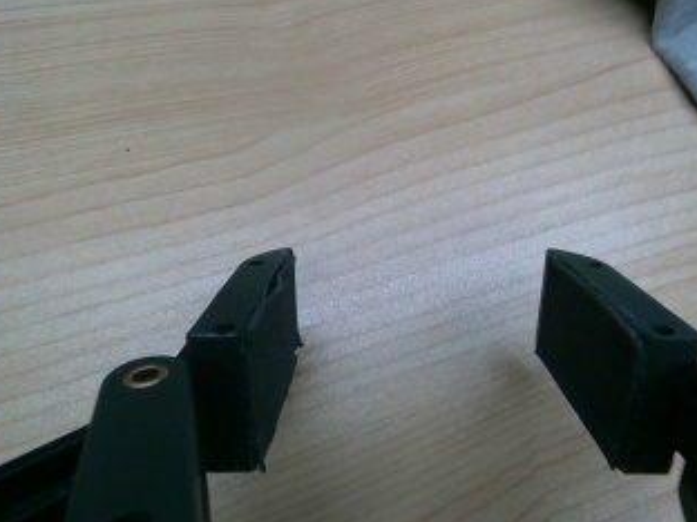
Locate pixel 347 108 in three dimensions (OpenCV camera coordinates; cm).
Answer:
(0.0, -4.8, 15.1)

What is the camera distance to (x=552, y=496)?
0.319 feet

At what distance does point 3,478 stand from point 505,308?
10.0 cm

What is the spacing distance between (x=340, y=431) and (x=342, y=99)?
10.0 centimetres

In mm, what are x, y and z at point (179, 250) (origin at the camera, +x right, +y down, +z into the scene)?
(-43, -3, 127)

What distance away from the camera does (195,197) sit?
135 millimetres

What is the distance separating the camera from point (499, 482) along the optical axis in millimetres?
99

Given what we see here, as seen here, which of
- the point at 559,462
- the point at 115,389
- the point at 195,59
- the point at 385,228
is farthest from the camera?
the point at 195,59

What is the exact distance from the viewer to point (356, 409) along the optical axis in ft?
0.350

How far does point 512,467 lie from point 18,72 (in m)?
0.185

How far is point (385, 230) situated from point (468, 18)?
0.096 m

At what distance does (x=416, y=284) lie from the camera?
0.398ft

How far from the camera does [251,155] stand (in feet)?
0.466

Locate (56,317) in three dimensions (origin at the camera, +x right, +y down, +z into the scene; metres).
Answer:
(-0.069, 0.014, 0.119)

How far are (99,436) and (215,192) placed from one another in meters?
0.088

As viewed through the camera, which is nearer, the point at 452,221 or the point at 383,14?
the point at 452,221

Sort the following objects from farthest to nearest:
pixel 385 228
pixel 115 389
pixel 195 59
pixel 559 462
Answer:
pixel 195 59 > pixel 385 228 > pixel 559 462 > pixel 115 389

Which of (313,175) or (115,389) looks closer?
(115,389)

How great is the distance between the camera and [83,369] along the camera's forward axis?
11.2cm

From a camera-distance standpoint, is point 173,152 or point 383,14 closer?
point 173,152

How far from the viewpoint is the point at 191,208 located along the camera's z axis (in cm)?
13.3

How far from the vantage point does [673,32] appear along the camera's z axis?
0.526 feet

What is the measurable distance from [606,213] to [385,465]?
0.090 metres
